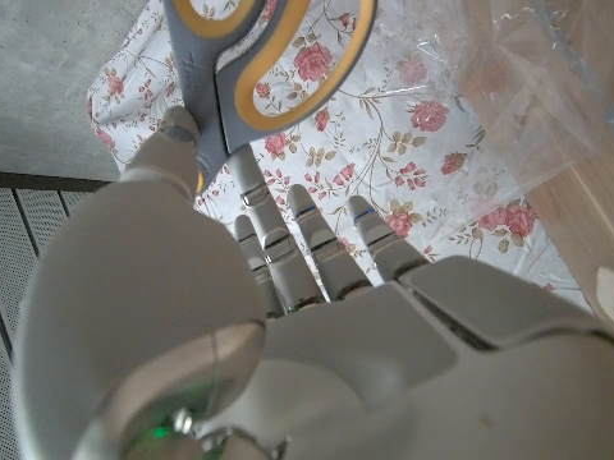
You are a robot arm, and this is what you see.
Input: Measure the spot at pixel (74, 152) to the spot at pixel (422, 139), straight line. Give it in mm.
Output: I'd say 1539 millimetres.
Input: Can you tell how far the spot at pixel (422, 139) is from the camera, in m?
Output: The depth is 0.626 metres.
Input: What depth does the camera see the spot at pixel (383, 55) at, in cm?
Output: Looks like 63.2 centimetres.
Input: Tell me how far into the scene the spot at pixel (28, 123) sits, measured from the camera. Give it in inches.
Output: 39.7 inches.
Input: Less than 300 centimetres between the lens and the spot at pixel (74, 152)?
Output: yes
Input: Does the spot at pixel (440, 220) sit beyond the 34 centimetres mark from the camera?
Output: yes
